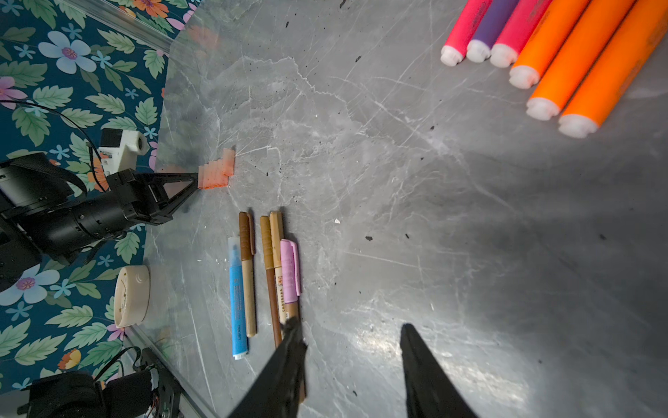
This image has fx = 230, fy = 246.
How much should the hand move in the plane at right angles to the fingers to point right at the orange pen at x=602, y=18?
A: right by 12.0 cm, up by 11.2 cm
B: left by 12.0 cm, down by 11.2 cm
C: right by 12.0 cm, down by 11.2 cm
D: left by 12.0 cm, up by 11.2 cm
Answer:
A
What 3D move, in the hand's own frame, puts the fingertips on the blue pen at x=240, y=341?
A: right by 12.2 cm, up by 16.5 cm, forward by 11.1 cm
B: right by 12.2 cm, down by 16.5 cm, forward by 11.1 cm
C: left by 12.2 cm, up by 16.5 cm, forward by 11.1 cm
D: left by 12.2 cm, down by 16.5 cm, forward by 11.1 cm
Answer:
D
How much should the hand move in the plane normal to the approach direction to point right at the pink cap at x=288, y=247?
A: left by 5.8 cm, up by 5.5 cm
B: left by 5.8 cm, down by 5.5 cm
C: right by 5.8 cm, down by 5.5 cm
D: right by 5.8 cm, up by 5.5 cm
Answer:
B
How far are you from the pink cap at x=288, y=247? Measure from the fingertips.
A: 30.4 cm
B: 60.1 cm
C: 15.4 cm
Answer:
C
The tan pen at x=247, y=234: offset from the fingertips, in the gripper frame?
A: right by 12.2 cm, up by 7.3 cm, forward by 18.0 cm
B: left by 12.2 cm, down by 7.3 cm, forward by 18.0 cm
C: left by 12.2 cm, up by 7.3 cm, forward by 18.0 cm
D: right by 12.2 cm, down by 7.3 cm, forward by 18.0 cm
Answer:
B
